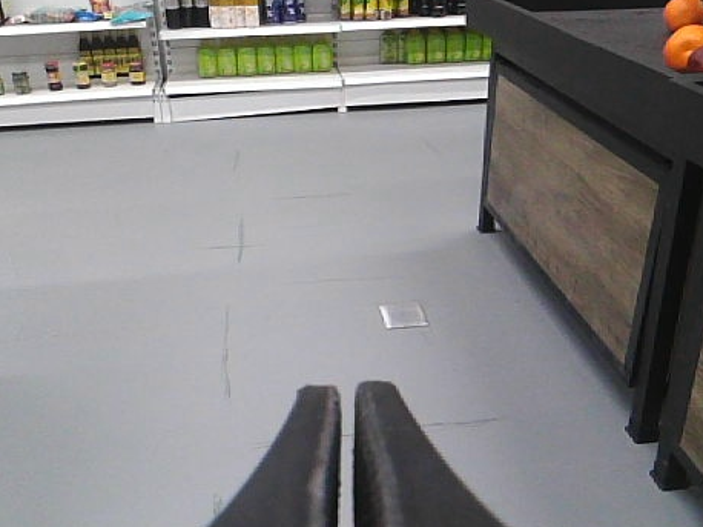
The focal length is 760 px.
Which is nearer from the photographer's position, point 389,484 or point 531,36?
point 389,484

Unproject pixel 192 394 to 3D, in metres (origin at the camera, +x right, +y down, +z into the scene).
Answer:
(-0.369, 0.304, 1.770)

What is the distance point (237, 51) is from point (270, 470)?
13.374ft

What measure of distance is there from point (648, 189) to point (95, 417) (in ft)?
4.12

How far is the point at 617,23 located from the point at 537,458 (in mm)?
1189

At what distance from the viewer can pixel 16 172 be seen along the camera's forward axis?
323.4cm

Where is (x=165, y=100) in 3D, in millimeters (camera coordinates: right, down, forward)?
(-948, -828, 3849)

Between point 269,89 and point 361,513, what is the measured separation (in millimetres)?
3917

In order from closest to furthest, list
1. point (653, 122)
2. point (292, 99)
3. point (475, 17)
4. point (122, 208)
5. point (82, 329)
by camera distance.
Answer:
1. point (653, 122)
2. point (82, 329)
3. point (475, 17)
4. point (122, 208)
5. point (292, 99)

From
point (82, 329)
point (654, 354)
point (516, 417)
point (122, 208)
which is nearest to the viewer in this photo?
point (654, 354)

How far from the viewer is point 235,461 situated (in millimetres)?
1560

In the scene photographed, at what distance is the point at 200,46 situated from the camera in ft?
13.05

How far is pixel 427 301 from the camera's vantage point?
2.13m

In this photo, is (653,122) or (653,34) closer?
(653,122)

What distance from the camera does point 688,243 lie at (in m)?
1.32

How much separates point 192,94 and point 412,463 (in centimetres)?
396.9

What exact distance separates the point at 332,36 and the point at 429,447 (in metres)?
4.19

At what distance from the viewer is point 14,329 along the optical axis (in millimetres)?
2058

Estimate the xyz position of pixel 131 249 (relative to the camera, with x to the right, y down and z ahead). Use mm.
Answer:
(-726, -45, 2500)

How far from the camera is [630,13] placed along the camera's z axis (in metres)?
2.20

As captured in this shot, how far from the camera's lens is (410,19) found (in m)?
3.91

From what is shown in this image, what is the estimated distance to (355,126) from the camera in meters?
3.75

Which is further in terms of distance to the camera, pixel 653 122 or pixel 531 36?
pixel 531 36
